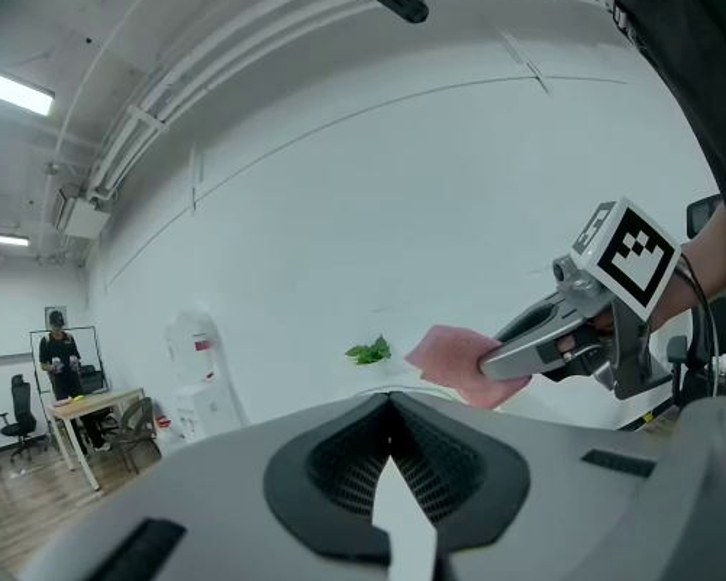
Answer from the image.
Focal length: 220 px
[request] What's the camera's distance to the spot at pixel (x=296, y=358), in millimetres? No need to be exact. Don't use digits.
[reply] one thousand one hundred fifty-one millimetres
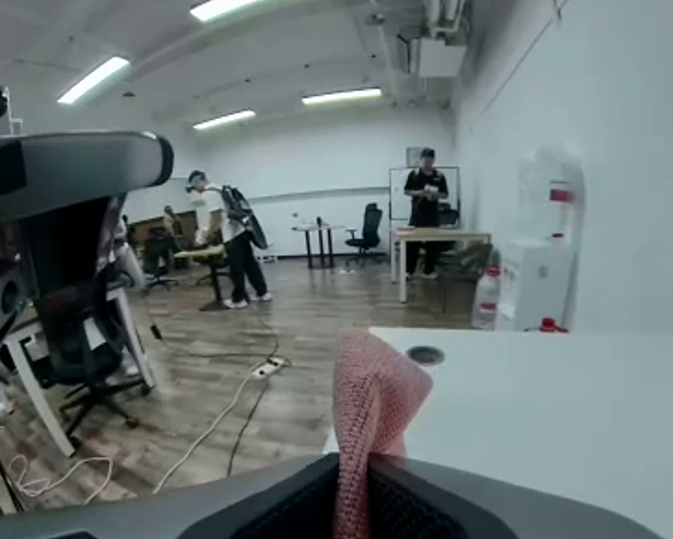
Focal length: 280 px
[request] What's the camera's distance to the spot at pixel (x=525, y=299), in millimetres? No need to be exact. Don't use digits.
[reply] one thousand two hundred thirty-nine millimetres
